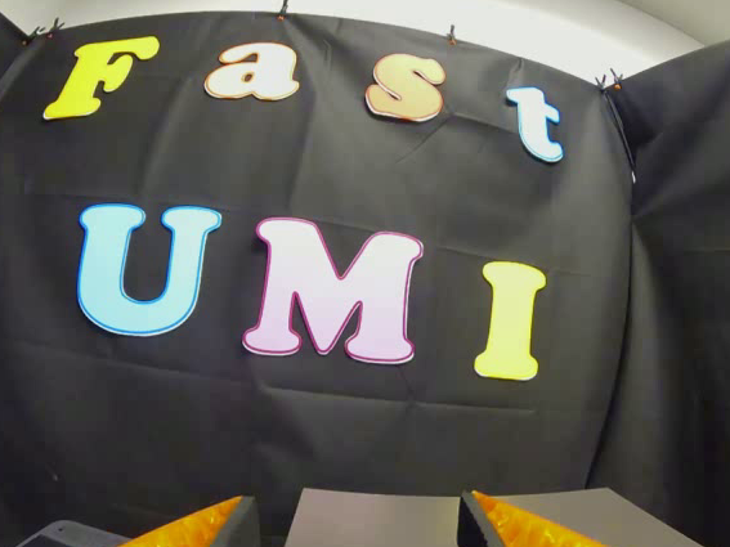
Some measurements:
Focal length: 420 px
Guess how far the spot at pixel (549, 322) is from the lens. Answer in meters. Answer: 0.900m
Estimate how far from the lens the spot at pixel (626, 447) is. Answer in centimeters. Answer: 76.1cm
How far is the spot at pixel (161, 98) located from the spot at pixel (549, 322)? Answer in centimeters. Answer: 112.2cm
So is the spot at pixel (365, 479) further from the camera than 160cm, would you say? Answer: Nope
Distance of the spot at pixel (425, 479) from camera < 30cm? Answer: Nope
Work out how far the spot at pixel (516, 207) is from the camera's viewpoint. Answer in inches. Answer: 37.8in
